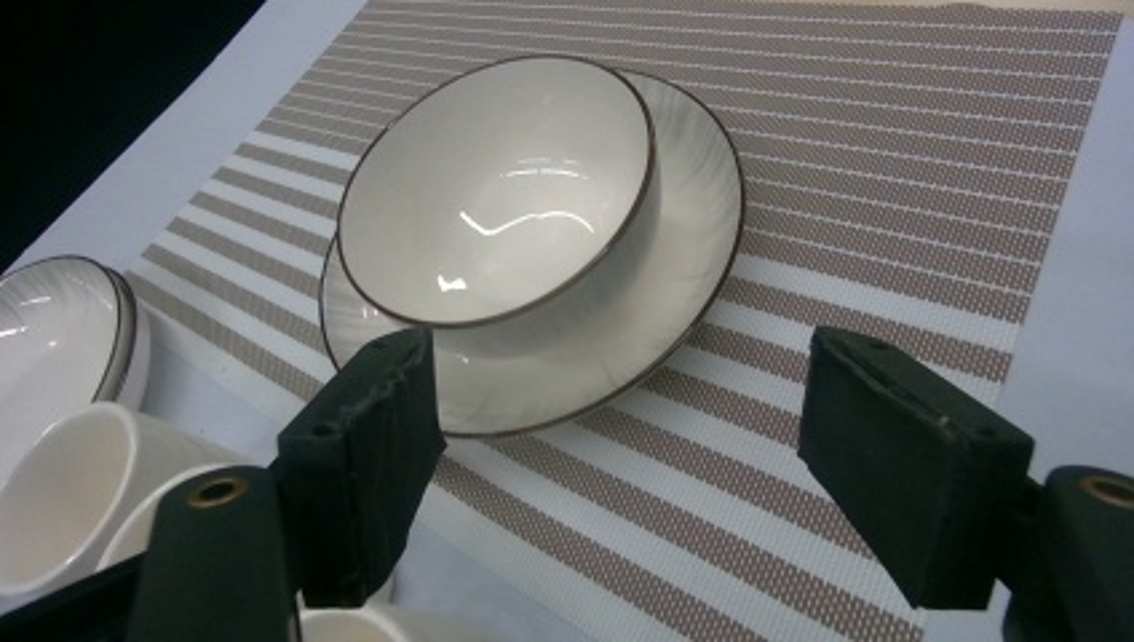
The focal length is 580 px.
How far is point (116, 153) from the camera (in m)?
0.51
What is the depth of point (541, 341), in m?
0.18
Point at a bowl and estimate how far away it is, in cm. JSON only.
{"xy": [501, 185], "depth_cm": 24.9}
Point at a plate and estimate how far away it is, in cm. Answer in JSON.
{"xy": [509, 391], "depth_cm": 22.6}
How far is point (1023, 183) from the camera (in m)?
0.21
